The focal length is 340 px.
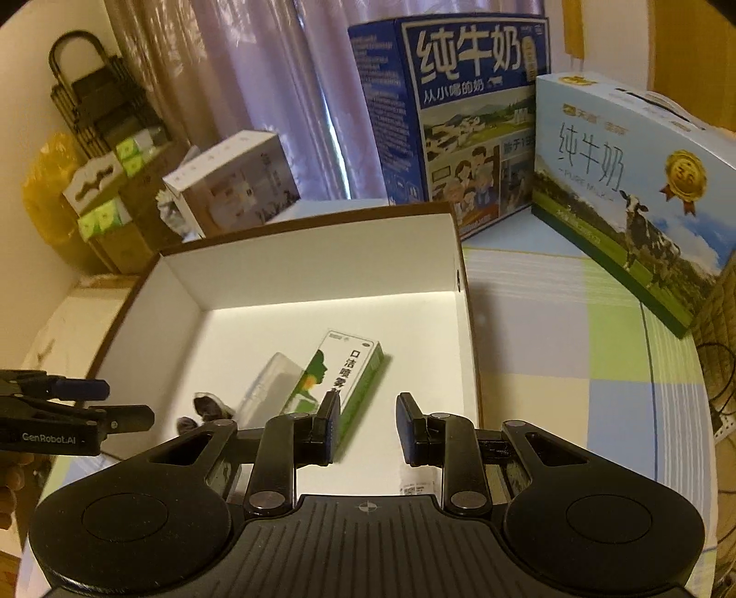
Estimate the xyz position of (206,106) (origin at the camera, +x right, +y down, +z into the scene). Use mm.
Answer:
(-781, -1022, 1298)

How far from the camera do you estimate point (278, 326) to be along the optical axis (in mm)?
401

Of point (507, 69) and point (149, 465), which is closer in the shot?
point (149, 465)

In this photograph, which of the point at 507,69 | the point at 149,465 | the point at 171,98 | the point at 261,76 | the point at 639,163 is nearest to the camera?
the point at 149,465

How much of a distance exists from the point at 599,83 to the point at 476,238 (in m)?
0.268

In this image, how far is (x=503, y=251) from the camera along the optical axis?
407 millimetres

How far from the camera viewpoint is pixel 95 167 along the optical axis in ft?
3.363

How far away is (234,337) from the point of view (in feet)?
1.331

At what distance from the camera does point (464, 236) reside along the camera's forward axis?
1.402ft

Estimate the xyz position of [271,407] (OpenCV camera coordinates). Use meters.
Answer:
(-0.084, 0.077, 0.283)

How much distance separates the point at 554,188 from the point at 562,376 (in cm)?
24.3

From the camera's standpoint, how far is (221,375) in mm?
374

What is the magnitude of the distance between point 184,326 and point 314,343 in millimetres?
188

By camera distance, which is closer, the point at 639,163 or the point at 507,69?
the point at 639,163

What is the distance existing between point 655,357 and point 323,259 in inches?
14.84

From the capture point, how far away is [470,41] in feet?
0.808

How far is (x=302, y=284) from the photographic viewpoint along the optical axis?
391 millimetres

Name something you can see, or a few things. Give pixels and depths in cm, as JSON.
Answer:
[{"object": "blue label", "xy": [477, 60], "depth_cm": 26.5}, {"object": "dark velvet scrunchie", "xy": [204, 410], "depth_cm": 30.5}, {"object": "white carton", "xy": [233, 184], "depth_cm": 48.2}]
